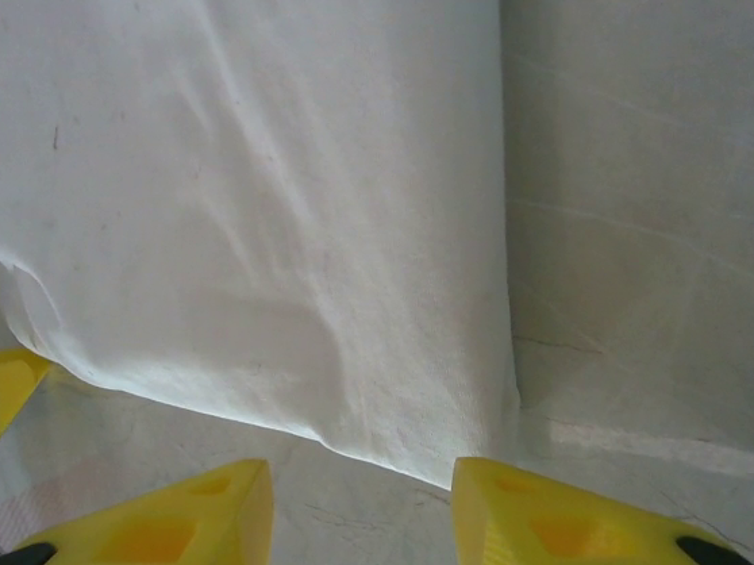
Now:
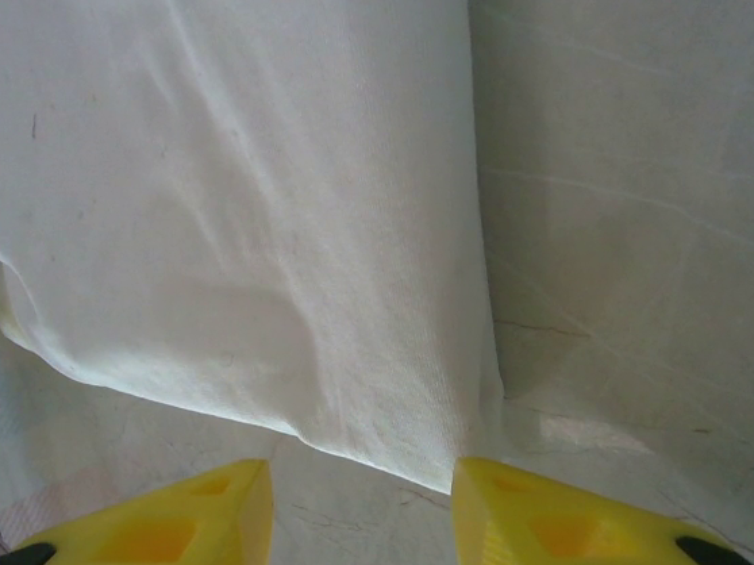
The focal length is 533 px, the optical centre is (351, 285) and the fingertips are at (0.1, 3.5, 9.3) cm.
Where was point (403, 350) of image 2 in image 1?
[432, 365]
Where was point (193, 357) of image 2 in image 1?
[220, 366]
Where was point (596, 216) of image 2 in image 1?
[611, 246]
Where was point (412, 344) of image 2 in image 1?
[441, 359]
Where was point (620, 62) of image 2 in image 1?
[637, 110]
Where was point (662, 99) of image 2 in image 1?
[674, 145]
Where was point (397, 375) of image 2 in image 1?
[425, 387]
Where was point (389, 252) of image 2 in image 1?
[422, 276]
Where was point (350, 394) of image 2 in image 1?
[376, 402]
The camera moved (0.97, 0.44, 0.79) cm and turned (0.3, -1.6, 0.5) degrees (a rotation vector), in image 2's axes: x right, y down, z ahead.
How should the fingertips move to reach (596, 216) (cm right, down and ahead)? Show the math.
In image 1: (611, 246)
Lens distortion: small
Without the rotation = (611, 246) rotated by (-0.3, 1.6, -0.5) degrees = (629, 246)
Disparity in x = 629 - 596 = 33 px
Pixels from centre = 629 - 351 = 278 px
Depth = (focal length * move right - pixels from centre * move ahead) / disparity = (533 * 0.97 - 278 * 0.79) / 33 = (517.01 - 219.62) / 33 = 297.39 / 33 = 9.0 cm
Right of the camera = (x - centre x) * depth / focal length = (596 - 351) * 9.0 / 533 = 4.1 cm
Down from the camera = (y - centre y) * depth / focal length = (216 - 285) * 9.0 / 533 = -1.2 cm
Offset = (right, down, depth) - fingertips = (4.1, -1.2, 9.0) - (0.1, 3.5, 9.3) = (4.0, -4.7, -0.3) cm
Would the fingertips close on that exact spot? no
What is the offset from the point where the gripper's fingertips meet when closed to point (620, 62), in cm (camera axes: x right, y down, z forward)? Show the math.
In image 1: (637, 110)
Lens distortion: small
Without the rotation = (637, 110) rotated by (-0.3, 1.6, -0.5) degrees = (654, 108)
Disparity in y = 108 - 62 = 46 px
Pixels from centre = 108 - 285 = -177 px
Depth = (focal length * move down - pixels from centre * move ahead) / disparity = (533 * 0.44 - (-177) * 0.79) / 46 = (234.52 - (-139.83)) / 46 = 374.35 / 46 = 8.1 cm
Right of the camera = (x - centre x) * depth / focal length = (620 - 351) * 8.1 / 533 = 4.1 cm
Down from the camera = (y - centre y) * depth / focal length = (62 - 285) * 8.1 / 533 = -3.4 cm
Offset = (right, down, depth) - fingertips = (4.1, -3.4, 8.1) - (0.1, 3.5, 9.3) = (4.0, -6.9, -1.2) cm
Would the fingertips close on that exact spot? no
